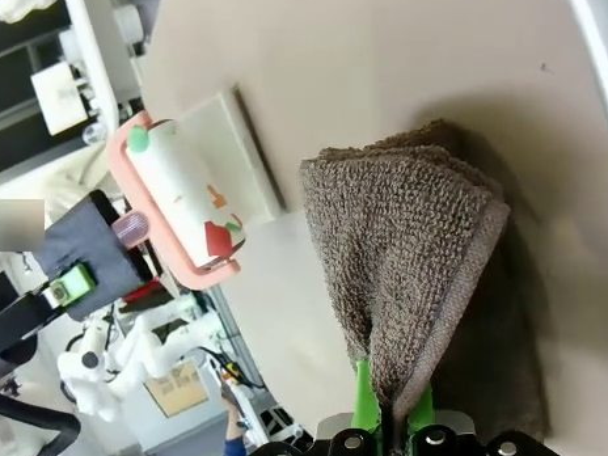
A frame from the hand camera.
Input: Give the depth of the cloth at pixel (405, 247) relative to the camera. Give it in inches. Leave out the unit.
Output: 4.5
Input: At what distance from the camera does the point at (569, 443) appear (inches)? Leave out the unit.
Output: 6.3
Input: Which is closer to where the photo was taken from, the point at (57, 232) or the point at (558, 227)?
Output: point at (558, 227)
